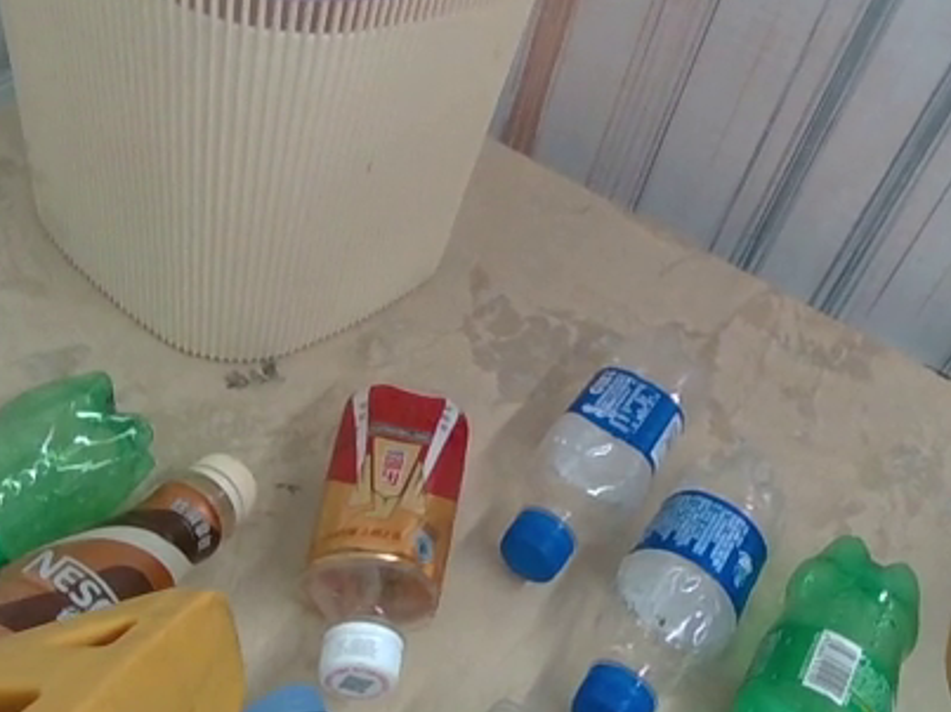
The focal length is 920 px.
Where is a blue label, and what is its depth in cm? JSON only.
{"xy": [694, 526], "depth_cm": 41.4}
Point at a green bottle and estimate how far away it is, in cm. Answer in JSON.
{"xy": [815, 701], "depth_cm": 36.3}
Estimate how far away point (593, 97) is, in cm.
76.2
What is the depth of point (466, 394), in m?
0.513
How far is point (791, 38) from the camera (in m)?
0.672
